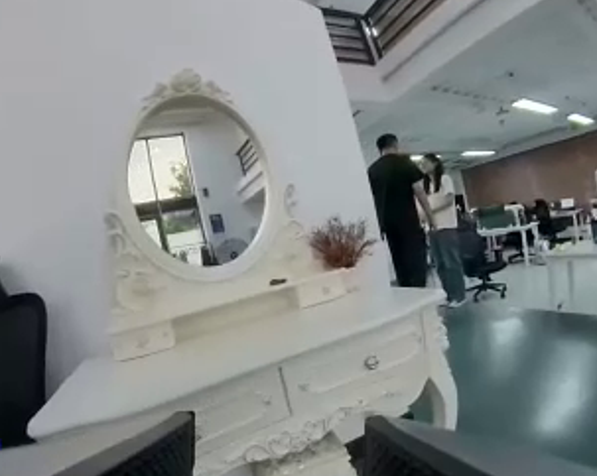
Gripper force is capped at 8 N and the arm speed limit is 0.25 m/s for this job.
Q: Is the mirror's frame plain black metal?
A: No, the mirror's frame is ornate and off-white.
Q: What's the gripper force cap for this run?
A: The gripper force is capped at 8 N.
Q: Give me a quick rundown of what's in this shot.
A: A white carved dressing table with a mirror stands against a white wall, with two people standing in an open office area behind it.
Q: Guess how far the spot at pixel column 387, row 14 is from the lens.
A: 3.08 meters.
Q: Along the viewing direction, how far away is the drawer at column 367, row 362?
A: 0.63 meters.
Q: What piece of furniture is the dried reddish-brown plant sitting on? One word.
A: Vanity
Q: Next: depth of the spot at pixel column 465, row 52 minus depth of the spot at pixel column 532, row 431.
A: 1.45 meters.
